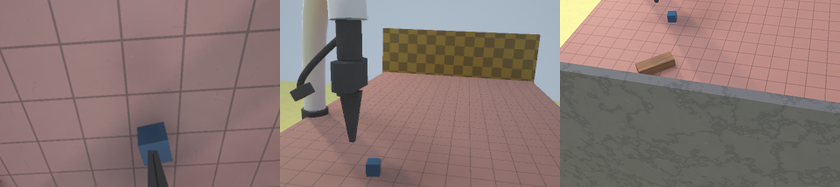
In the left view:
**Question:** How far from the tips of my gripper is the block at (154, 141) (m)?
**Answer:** About 0.055 metres

